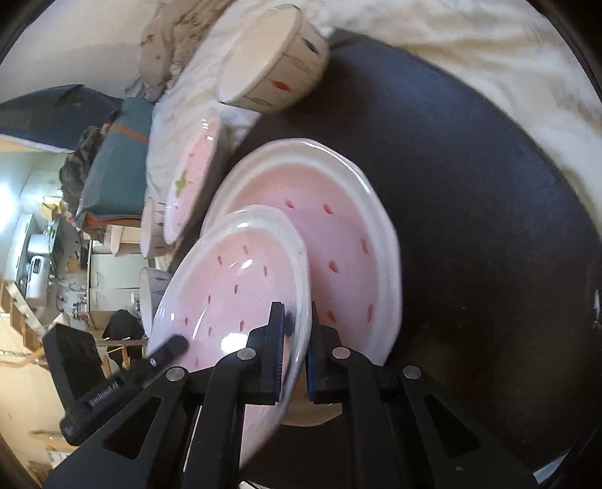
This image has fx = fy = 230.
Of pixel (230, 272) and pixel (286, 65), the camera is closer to pixel (286, 65).
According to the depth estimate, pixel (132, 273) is eighty-seven inches from the camera.
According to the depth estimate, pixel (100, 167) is nineteen inches from the camera.
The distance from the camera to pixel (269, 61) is five inches.
